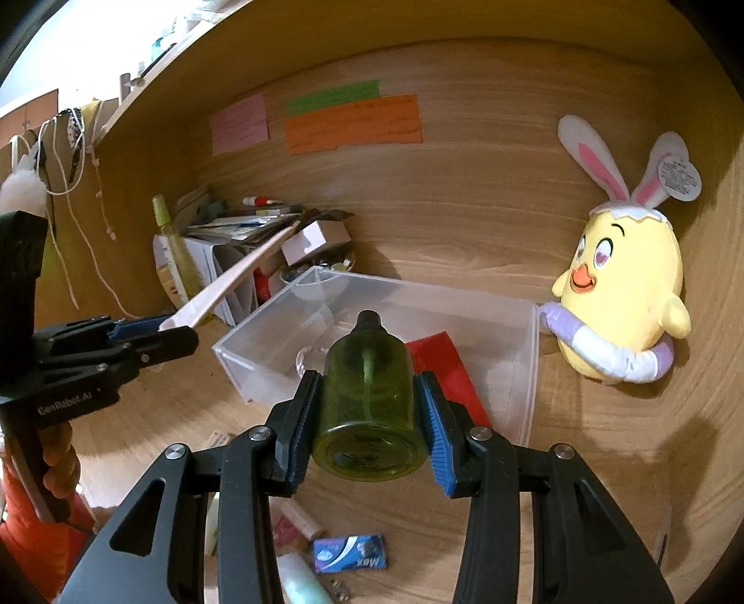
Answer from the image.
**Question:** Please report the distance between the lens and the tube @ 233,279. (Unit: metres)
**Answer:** approx. 0.175 m

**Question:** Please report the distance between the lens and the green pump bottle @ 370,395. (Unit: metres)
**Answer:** approx. 0.091 m

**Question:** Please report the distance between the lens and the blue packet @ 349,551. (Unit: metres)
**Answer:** approx. 0.143 m

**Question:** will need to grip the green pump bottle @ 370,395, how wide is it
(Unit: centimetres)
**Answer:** approx. 3.3 cm

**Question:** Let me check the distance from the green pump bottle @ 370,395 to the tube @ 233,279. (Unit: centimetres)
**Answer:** approx. 13.2 cm

